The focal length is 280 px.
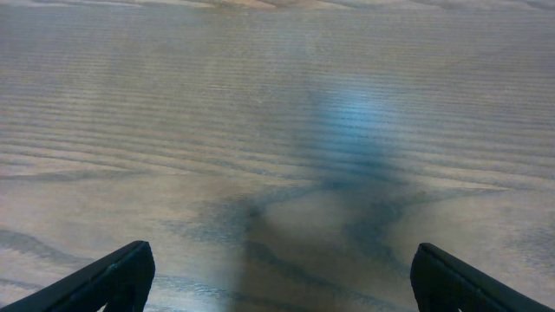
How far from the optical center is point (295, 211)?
7.44 inches

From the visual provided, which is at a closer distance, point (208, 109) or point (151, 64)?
point (208, 109)

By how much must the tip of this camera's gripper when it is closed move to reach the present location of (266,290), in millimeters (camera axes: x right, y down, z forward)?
(-7, 47, 74)

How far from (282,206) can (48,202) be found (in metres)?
0.17

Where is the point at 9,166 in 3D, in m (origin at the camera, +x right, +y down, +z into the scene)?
(-0.208, 0.008, 0.214)

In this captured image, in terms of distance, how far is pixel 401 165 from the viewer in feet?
0.65

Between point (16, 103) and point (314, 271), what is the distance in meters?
0.28

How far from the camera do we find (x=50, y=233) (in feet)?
0.63

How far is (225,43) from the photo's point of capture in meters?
0.26

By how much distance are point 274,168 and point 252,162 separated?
0.02m

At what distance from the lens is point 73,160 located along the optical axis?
8.42 inches

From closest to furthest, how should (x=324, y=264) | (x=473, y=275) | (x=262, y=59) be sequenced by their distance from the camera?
(x=473, y=275) → (x=324, y=264) → (x=262, y=59)

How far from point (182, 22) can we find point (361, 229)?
0.25 meters

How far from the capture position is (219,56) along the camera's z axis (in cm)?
25.1

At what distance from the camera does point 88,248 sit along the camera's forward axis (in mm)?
185

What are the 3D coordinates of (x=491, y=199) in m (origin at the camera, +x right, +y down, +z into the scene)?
(0.141, 0.029, 0.186)

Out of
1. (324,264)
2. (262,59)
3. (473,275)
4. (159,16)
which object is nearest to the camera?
(473,275)

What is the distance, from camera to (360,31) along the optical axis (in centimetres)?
25.6

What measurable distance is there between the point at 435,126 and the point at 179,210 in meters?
0.20

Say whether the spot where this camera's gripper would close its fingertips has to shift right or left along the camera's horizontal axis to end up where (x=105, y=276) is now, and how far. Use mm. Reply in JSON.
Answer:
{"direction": "left", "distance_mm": 44}

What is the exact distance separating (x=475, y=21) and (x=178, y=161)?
0.29 metres

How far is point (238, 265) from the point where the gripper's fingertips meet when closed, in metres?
0.09

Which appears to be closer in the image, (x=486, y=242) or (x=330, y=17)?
(x=486, y=242)

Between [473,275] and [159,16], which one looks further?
[159,16]

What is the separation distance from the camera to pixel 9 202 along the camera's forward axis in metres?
0.20

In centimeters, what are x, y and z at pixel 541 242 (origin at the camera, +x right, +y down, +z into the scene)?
(16.2, 5.3, 17.3)

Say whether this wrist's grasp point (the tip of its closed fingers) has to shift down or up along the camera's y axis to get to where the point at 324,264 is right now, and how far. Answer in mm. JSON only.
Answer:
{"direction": "down", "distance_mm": 33}
